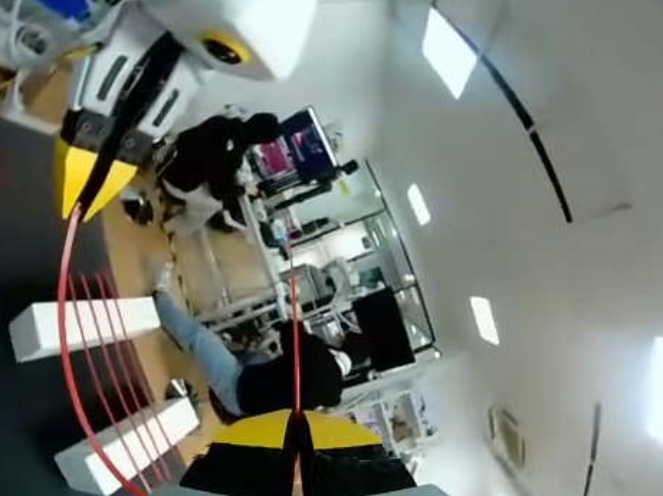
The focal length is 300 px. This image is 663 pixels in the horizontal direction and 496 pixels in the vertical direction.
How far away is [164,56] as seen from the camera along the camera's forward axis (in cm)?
13.1

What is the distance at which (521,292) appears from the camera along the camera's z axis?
2383mm

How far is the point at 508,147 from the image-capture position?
1.874 metres

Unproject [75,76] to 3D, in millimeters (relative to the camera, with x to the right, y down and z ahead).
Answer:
(-125, -95, 94)

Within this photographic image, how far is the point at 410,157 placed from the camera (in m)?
4.286

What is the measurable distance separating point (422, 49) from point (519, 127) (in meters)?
1.315

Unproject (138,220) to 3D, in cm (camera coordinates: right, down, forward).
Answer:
(-136.4, -23.1, 185.4)

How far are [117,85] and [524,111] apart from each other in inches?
82.14

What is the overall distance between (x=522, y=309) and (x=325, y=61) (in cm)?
319.4

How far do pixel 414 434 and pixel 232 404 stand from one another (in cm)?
402.7

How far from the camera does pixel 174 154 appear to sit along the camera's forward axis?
162.0 centimetres

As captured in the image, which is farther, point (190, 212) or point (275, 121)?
point (190, 212)

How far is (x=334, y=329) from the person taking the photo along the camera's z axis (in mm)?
2221

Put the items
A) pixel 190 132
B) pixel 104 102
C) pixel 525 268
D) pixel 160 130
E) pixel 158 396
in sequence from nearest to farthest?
1. pixel 104 102
2. pixel 160 130
3. pixel 158 396
4. pixel 190 132
5. pixel 525 268

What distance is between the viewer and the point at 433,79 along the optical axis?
2.485 meters

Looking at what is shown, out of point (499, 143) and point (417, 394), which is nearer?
point (499, 143)

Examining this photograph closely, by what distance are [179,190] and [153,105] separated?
1.811 m

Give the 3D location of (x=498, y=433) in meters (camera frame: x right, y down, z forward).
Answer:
(2.625, 2.657, 3.430)

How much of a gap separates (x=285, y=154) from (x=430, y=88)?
1.619m

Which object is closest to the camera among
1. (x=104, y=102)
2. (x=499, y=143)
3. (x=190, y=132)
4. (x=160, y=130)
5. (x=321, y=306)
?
(x=104, y=102)

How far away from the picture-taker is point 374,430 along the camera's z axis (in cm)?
409.1

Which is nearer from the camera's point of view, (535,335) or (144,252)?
(144,252)

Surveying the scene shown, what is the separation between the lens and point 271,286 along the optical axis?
197.2cm
